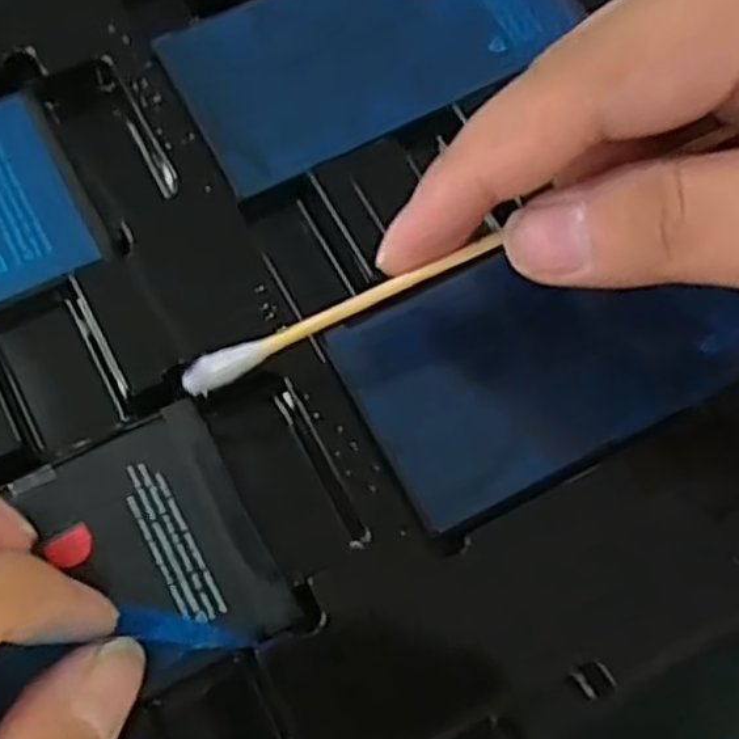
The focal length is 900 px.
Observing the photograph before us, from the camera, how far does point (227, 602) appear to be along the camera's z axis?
0.172m

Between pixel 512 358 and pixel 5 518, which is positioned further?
pixel 512 358

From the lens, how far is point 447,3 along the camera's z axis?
22.3 cm

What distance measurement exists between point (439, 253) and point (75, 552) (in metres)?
0.090

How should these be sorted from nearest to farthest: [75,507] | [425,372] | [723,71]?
[723,71], [75,507], [425,372]

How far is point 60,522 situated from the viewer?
0.566 feet

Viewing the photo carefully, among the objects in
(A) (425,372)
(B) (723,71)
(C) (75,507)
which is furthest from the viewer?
(A) (425,372)

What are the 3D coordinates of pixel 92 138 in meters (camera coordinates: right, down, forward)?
(-0.066, -0.055, 0.211)

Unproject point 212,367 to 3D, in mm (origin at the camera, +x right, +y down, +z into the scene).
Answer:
(-29, 0, 163)

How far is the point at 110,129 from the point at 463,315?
0.311 feet

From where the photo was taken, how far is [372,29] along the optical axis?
21.6 centimetres

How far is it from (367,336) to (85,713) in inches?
3.73

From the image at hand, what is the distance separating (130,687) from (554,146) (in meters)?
0.112

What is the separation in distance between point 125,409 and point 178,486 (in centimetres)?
2.1

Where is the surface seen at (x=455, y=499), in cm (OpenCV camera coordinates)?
(1.7, 2.7, 18.5)

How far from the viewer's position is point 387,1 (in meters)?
0.220

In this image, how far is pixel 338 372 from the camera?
7.51 inches

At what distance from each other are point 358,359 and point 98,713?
0.288ft

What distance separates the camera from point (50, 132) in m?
0.203

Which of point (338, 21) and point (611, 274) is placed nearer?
point (611, 274)

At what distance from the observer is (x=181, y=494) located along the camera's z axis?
17.8 cm

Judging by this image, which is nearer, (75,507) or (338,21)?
(75,507)

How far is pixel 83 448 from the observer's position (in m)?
0.179
